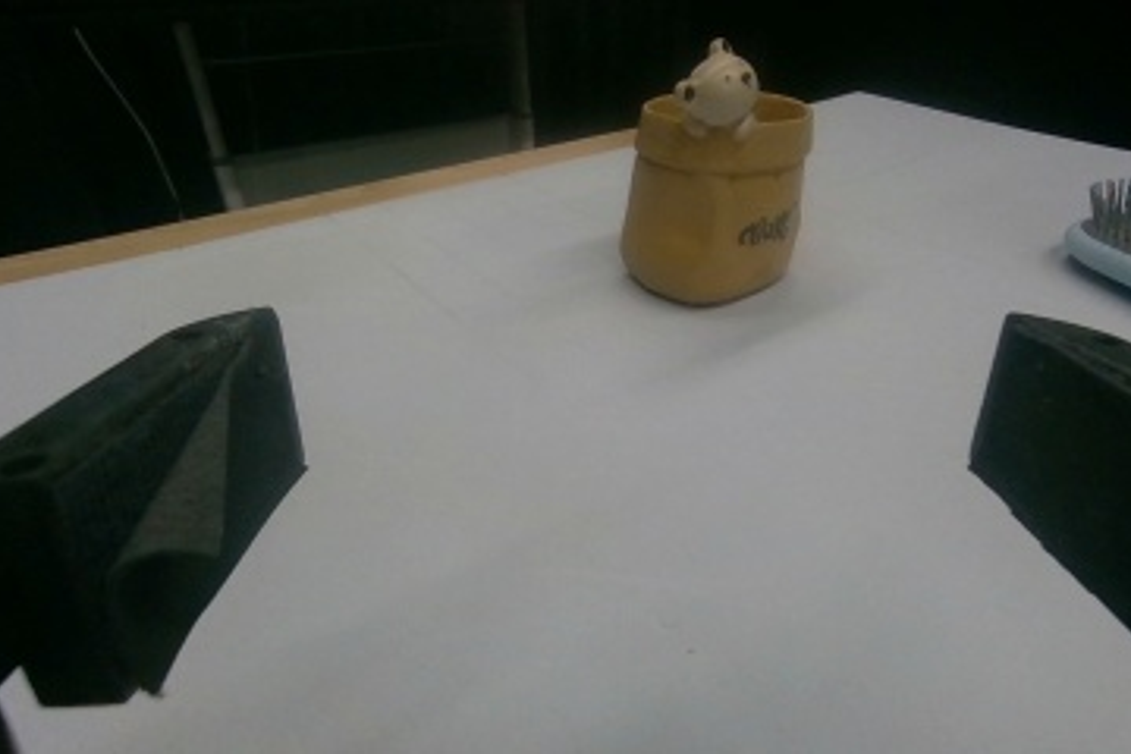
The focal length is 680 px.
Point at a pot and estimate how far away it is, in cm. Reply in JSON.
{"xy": [721, 196], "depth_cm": 27.9}
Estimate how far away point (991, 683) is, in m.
0.157
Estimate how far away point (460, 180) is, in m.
0.461
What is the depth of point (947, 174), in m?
0.465
